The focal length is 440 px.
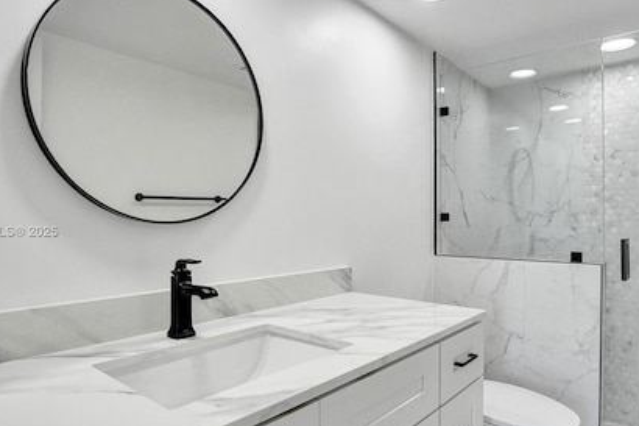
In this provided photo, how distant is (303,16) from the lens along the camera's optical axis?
1725 millimetres

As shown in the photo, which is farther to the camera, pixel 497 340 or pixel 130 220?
pixel 497 340

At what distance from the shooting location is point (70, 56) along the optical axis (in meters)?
1.16

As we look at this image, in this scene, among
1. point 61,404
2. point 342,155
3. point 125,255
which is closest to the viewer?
point 61,404

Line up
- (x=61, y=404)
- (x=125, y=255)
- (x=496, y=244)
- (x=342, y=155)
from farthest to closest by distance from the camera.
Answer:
(x=496, y=244)
(x=342, y=155)
(x=125, y=255)
(x=61, y=404)

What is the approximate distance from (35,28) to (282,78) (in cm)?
74

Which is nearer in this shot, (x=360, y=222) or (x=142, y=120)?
(x=142, y=120)

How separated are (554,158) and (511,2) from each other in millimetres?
822

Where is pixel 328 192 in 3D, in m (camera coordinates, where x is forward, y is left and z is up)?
(1.78, -0.04, 0.08)

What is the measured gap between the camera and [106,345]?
3.68ft

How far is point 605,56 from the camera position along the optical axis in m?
2.13

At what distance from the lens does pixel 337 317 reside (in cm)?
138

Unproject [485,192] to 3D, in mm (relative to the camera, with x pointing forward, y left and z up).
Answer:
(2448, -945, 112)

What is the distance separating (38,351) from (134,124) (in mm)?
603

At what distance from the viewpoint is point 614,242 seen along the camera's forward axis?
6.74ft

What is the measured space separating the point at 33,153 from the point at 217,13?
0.69 m

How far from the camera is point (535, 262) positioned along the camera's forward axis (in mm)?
2091

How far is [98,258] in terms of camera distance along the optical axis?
118 centimetres

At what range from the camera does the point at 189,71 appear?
1.37 m

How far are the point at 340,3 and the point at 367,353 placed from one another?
1488 millimetres

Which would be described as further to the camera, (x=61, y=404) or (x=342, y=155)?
(x=342, y=155)

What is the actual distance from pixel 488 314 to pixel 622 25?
158cm

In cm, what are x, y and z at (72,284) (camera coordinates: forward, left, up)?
(113, 59, -18)
